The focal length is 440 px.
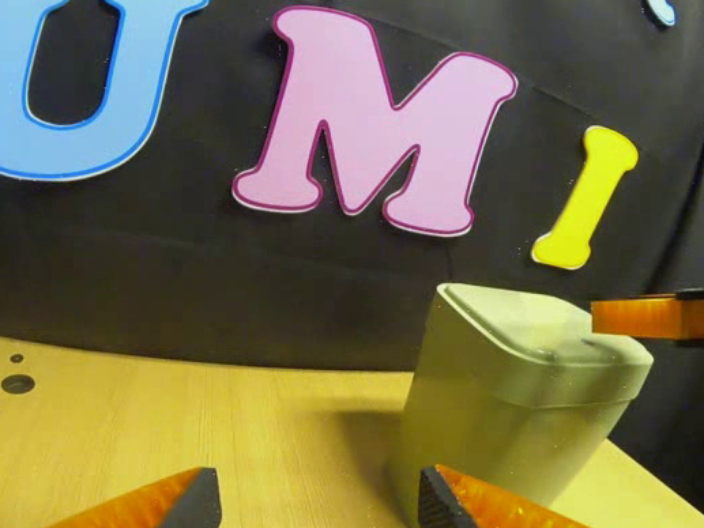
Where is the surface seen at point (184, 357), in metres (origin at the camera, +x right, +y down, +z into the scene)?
(-0.262, 0.166, 0.634)

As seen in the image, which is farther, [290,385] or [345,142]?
[290,385]

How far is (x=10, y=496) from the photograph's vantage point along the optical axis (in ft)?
0.94

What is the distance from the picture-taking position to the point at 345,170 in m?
0.54

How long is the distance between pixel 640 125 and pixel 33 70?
887 millimetres

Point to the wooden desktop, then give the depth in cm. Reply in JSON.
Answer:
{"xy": [204, 433], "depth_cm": 50.8}

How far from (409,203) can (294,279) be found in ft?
0.65

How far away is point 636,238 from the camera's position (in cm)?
70.8

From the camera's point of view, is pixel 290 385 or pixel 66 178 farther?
pixel 290 385

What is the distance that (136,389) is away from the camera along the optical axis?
1.836ft

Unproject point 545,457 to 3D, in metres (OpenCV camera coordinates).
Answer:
(0.189, 0.205, 0.348)

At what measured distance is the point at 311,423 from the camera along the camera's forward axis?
1.913ft

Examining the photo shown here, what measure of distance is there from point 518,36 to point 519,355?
1.612ft

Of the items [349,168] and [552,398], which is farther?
[349,168]

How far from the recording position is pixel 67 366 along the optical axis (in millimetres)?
558

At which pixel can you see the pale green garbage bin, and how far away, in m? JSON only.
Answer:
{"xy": [511, 404], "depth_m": 0.322}

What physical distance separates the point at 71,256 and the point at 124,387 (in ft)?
0.76

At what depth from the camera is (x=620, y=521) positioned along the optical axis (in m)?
0.42

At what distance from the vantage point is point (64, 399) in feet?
1.58
